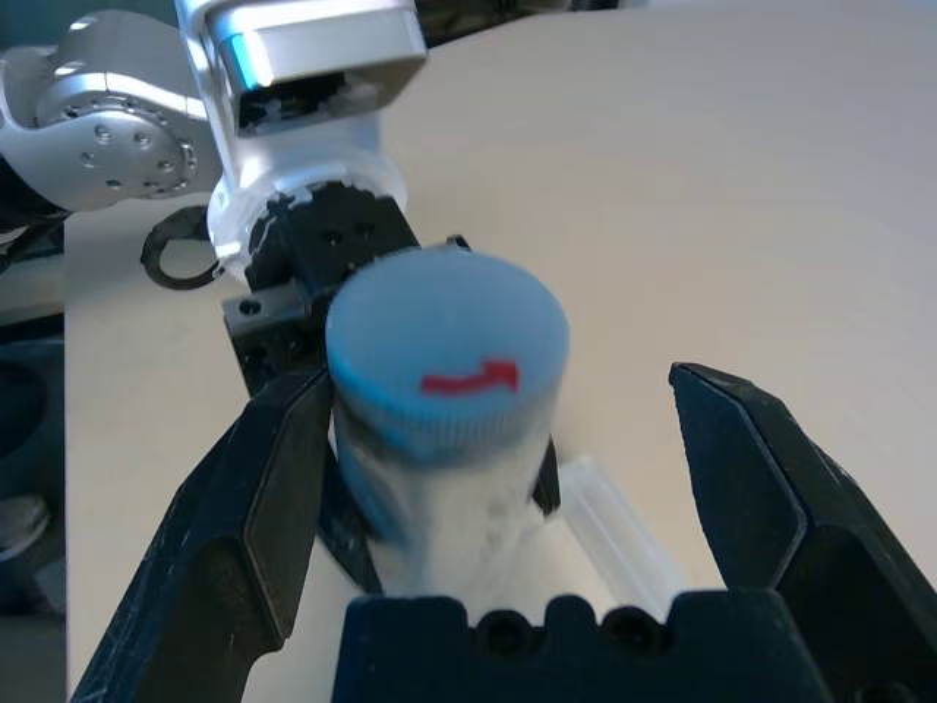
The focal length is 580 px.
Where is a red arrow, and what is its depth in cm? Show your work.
Location: (495, 372)
Edge pixels: (422, 380), (518, 375)
Apparent size = √((518 - 422)² + (380 - 375)²) = 96 px
Physical size ≈ 1.9 cm
Depth = focal length · physical size / apparent size = 580 · 1.9 / 96 = 11.5 cm
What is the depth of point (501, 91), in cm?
53.8
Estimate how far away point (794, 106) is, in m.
0.561
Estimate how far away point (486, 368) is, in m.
0.116
